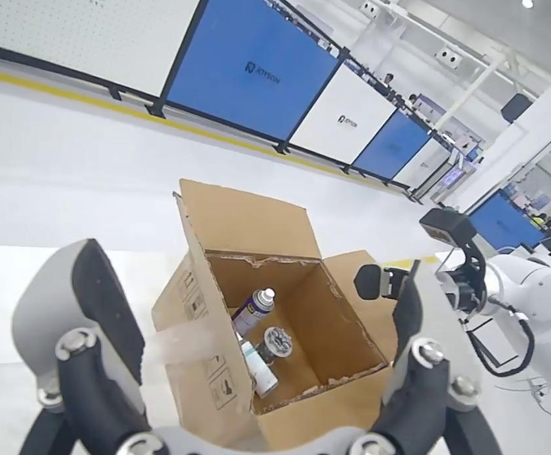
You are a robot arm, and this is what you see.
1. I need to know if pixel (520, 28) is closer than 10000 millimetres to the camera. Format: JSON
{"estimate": true}
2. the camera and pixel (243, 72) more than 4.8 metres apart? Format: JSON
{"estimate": false}
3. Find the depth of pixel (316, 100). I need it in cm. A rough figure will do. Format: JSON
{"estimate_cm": 319}
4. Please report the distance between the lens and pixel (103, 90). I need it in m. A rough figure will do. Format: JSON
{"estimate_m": 2.20}
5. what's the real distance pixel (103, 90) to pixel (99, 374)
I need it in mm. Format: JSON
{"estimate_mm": 2637}
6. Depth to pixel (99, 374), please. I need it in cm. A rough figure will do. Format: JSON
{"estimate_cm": 7}
